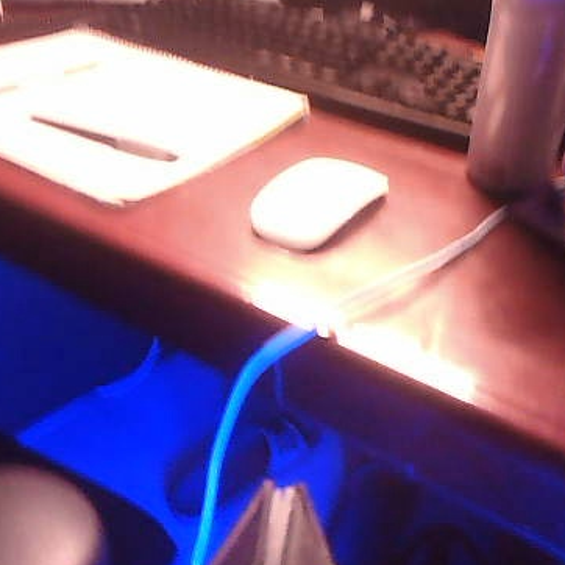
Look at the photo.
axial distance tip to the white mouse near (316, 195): 363 mm
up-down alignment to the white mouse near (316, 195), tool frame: down 145 mm
